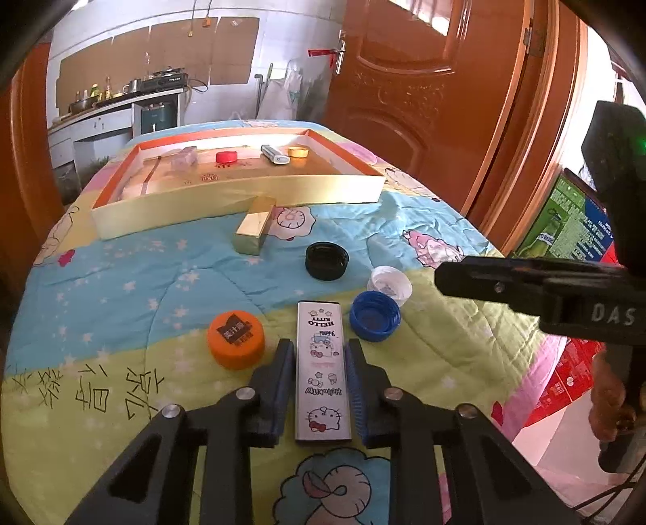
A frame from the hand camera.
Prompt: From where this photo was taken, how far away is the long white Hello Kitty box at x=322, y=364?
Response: 0.118 metres

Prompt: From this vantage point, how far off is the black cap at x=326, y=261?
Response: 0.175 metres

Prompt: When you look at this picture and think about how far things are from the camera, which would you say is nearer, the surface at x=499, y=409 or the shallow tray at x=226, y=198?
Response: the surface at x=499, y=409

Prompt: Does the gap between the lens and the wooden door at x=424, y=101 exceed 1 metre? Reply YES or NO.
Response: NO

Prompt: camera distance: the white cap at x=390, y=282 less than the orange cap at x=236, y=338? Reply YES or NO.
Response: NO

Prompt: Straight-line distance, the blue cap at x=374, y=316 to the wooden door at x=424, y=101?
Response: 0.726 metres

